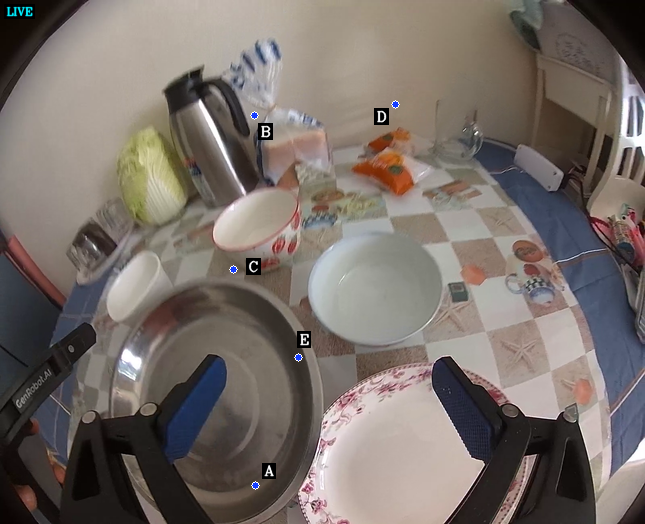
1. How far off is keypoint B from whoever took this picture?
12.9 inches
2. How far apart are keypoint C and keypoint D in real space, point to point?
18.1 inches
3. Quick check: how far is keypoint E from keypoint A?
4.6 inches
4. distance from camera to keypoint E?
7.0 inches
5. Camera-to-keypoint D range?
16.1 inches
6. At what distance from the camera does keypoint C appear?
12.6 inches
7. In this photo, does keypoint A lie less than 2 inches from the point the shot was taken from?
No
